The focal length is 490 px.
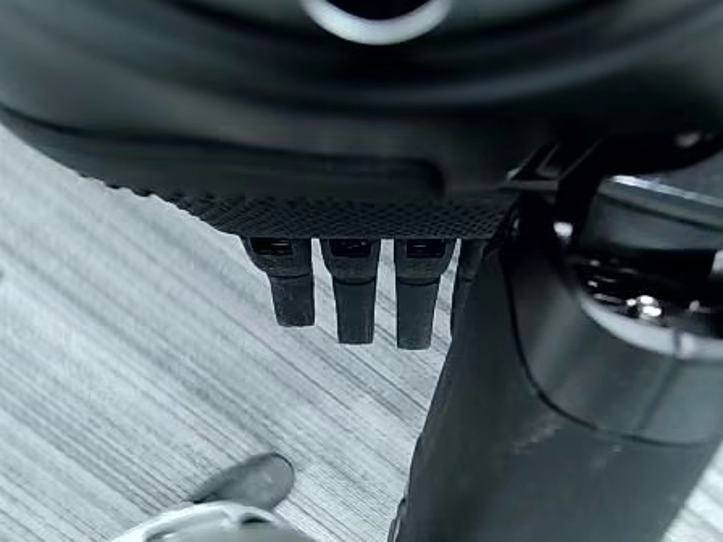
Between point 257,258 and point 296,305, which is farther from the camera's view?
point 296,305

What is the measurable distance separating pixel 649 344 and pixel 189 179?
0.057 m

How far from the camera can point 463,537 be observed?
0.208ft

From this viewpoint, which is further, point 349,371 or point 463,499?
point 349,371

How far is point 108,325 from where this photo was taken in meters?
0.573

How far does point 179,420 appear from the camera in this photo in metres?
0.548

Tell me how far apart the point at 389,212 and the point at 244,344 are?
53.4cm

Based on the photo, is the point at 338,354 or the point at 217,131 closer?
the point at 217,131

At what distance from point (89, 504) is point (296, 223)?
1.824 feet

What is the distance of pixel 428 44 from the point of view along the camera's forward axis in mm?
49

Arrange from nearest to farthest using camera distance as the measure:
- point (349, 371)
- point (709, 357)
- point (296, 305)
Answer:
1. point (709, 357)
2. point (296, 305)
3. point (349, 371)

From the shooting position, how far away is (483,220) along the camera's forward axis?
8.1 centimetres

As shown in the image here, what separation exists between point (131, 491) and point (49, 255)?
0.279 meters

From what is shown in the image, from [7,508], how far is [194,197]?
591 mm

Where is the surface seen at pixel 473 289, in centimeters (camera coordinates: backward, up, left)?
(-6.0, -0.2, -1.4)

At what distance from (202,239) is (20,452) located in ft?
0.962

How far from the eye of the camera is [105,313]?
0.576 m

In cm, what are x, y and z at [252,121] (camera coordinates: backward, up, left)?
(-5.6, 1.6, 1.2)

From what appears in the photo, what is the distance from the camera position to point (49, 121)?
60mm

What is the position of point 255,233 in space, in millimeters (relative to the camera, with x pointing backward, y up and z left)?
(-97, 7, 20)

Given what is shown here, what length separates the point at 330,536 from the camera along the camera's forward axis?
1.729 feet

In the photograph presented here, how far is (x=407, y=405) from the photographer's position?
1.940 feet

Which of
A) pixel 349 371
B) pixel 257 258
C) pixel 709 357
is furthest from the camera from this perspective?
pixel 349 371
